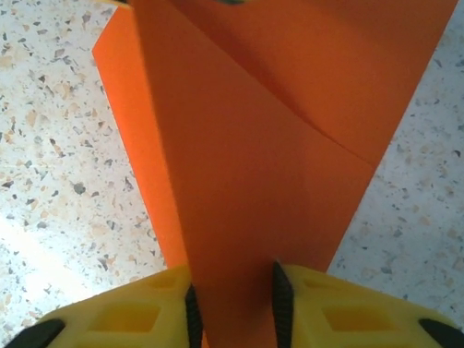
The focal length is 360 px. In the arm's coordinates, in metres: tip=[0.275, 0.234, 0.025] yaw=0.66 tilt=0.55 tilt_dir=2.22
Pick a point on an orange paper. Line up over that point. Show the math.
Orange paper: at (257, 109)
Going straight down, the gripper lands at: (239, 279)
Error right in the picture ≈ 0.006 m
Error up in the picture ≈ 0.046 m
Picture right, in the arm's axes = (cos(yaw), sin(yaw)) = (cos(0.66), sin(0.66)) = (0.790, 0.613)
Picture up, in the arm's axes = (-sin(yaw), cos(yaw)) = (-0.613, 0.790)
Move = error right × picture right + error up × picture up = 0.006 × (0.790, 0.613) + 0.046 × (-0.613, 0.790) = (-0.023, 0.040) m
Target = tip + move = (0.275, 0.234) + (-0.023, 0.040) = (0.252, 0.274) m
Distance to move = √((-0.023)² + 0.040²) = 0.046 m
Already lined up (within 0.02 m)? 0.046 ≥ 0.02, so no
